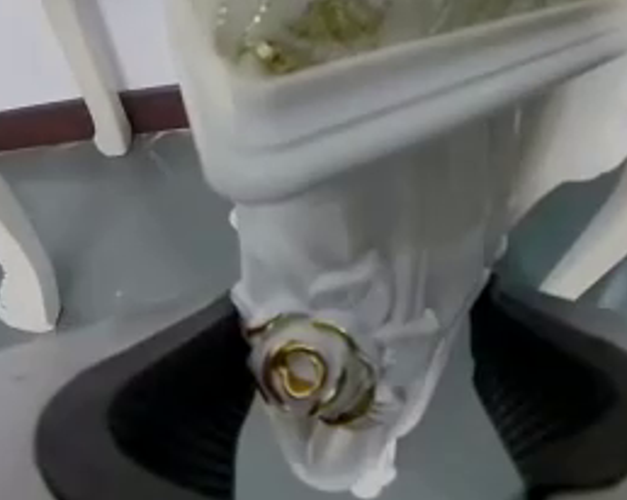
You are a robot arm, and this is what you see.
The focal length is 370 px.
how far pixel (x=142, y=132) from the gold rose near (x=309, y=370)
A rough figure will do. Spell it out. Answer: seventy-eight centimetres
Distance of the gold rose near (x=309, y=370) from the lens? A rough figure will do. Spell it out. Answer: seven centimetres
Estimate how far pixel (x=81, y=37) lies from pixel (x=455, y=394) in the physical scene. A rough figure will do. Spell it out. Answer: seventy-two centimetres
